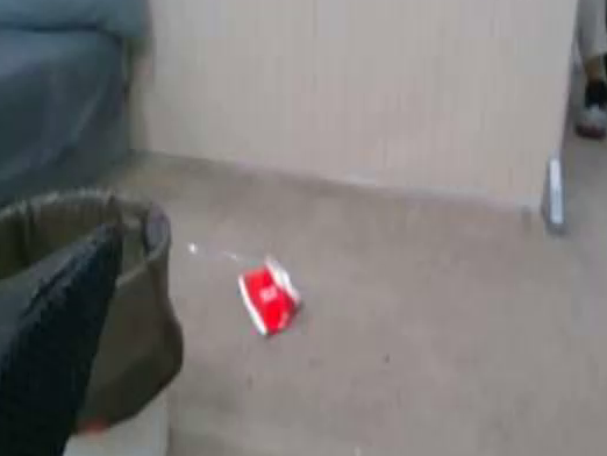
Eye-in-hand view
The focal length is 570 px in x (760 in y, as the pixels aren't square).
<question>Looking at this photo, what's the depth of the red packet at pixel (x=269, y=294), in meters? Answer in a sentence.</question>
<answer>From the viewpoint of this photo, the red packet at pixel (x=269, y=294) is 1.08 m away.</answer>
<question>How far from the camera would you say the point at (x=386, y=340) is, in meters? Answer in a sentence.</question>
<answer>The estimated depth of the point at (x=386, y=340) from the camera is 1.02 m.</answer>
<question>What's the distance from my viewpoint to the point at (x=385, y=136), in meters? Answer in a sentence.</question>
<answer>Along the camera's viewing axis, the point at (x=385, y=136) is 1.55 m out.</answer>
<question>Estimate how far from the lens the point at (x=55, y=176) is. [meters] Answer in a sentence.</question>
<answer>The picture puts the point at (x=55, y=176) at a depth of 1.38 m.</answer>
<question>In this picture, how far from the camera is the point at (x=187, y=34), in meters? Answer in a sentence.</question>
<answer>The camera's distance to the point at (x=187, y=34) comes out to 1.60 m.</answer>
<question>Depth estimate for the point at (x=216, y=18), please. [meters] Answer in a sentence.</question>
<answer>The estimated depth of the point at (x=216, y=18) from the camera is 1.57 m.</answer>
<question>Find the distance between the point at (x=261, y=256) and the camera. [meters] Answer in a sentence.</question>
<answer>In this image, the depth of the point at (x=261, y=256) is roughly 1.26 m.</answer>
